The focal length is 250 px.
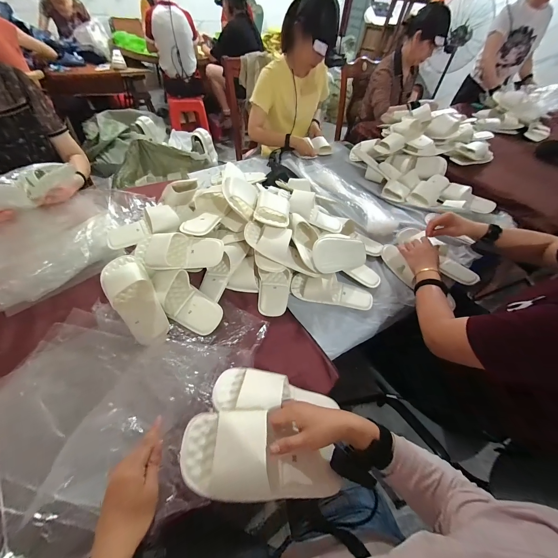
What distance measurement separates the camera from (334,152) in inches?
48.82

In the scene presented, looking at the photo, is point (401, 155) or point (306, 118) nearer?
point (401, 155)

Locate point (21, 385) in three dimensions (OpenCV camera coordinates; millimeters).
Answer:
(-505, 208, 481)

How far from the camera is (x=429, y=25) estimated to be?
3.697 feet

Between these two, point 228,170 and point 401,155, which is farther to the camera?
point 401,155

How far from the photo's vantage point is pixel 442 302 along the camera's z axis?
579mm

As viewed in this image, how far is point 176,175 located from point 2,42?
1272 mm

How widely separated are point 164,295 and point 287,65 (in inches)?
42.08

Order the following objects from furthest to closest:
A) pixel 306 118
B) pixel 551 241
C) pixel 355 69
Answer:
pixel 355 69
pixel 306 118
pixel 551 241

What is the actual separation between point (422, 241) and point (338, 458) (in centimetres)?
62.8

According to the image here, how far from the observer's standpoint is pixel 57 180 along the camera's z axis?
0.726 meters

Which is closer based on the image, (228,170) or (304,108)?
(228,170)

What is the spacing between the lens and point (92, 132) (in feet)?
5.948

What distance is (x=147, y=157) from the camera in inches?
50.28

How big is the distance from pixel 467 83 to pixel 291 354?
204.6cm

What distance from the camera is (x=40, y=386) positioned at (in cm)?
48.2

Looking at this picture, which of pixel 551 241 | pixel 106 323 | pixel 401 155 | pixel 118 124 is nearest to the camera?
pixel 106 323

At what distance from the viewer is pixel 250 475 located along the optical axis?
0.322 m

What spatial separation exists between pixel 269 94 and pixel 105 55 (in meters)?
1.825

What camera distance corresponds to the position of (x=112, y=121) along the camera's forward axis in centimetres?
183.6

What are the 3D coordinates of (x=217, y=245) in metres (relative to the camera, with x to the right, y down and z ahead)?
(-0.155, -0.085, 0.616)

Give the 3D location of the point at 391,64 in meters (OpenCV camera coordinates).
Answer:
(0.582, -1.113, 1.272)

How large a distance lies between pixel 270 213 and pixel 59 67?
7.501ft
